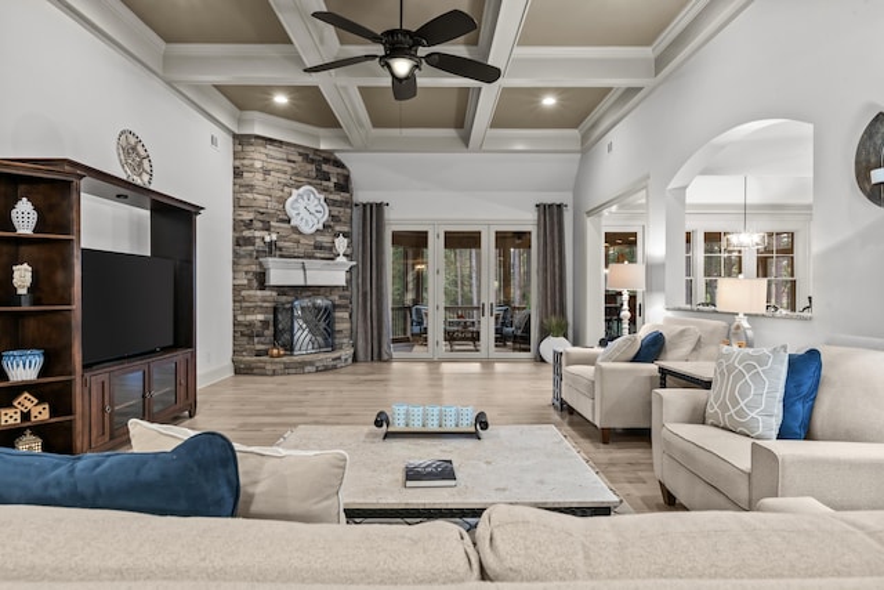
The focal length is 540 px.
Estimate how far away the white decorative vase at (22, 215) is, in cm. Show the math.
Endpoints: (24, 196), (24, 233)
Actual size ≈ 21.7 cm
Size in pixels = 233 - 196 = 37 px
Distance = focal length * actual size / size in pixels = 540 * 21.7 / 37 = 316.7 cm
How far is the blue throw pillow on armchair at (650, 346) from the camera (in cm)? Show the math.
Endpoints: (658, 330), (643, 363)
Actual size ≈ 29.1 cm
Size in pixels = sqrt((658 - 643)^2 + (363 - 330)^2) = 36 px
Distance = focal length * actual size / size in pixels = 540 * 29.1 / 36 = 436.5 cm
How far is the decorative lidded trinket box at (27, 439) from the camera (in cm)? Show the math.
Endpoints: (14, 441), (43, 441)
Actual size ≈ 16.9 cm
Size in pixels = 43 - 14 = 29 px
Distance = focal length * actual size / size in pixels = 540 * 16.9 / 29 = 314.7 cm
